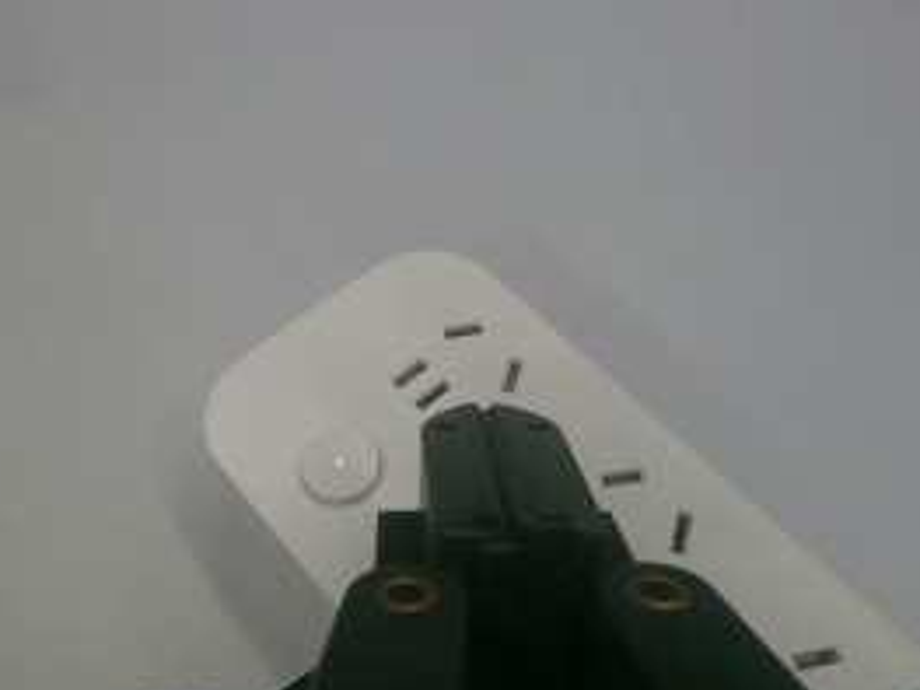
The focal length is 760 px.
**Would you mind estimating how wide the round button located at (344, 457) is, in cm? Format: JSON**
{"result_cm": 1.4}

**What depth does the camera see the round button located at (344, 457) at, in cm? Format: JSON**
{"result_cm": 13.7}

